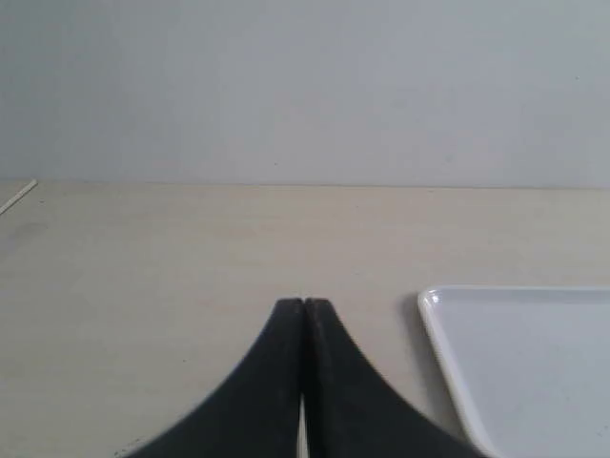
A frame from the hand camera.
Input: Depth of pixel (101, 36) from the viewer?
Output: 56.9 centimetres
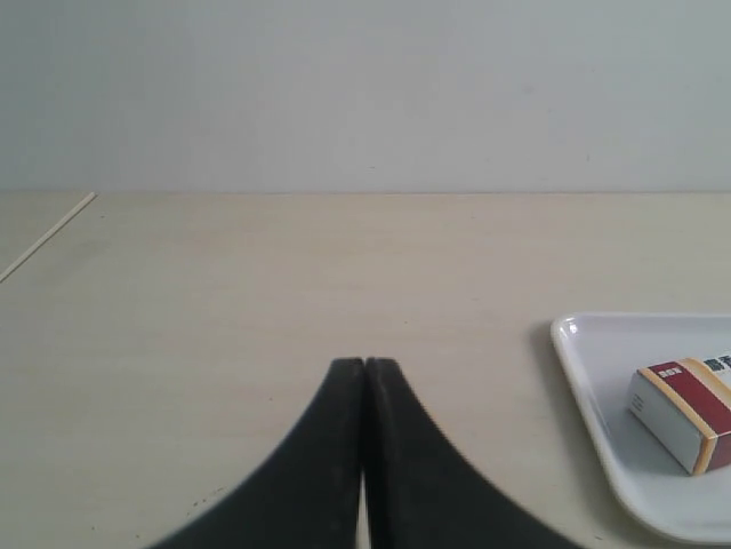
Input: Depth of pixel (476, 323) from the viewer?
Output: 45.1 centimetres
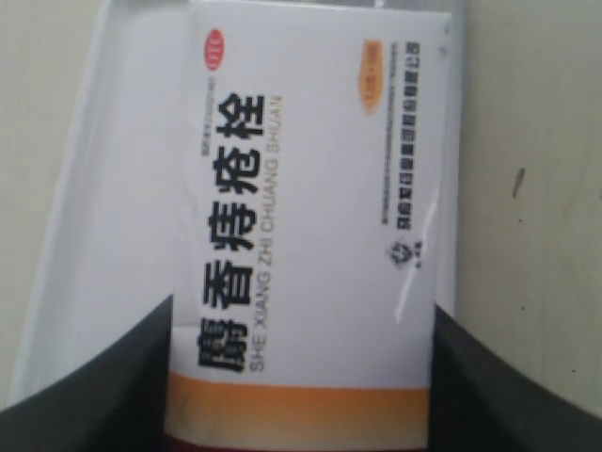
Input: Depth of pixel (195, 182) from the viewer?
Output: 8.7 centimetres
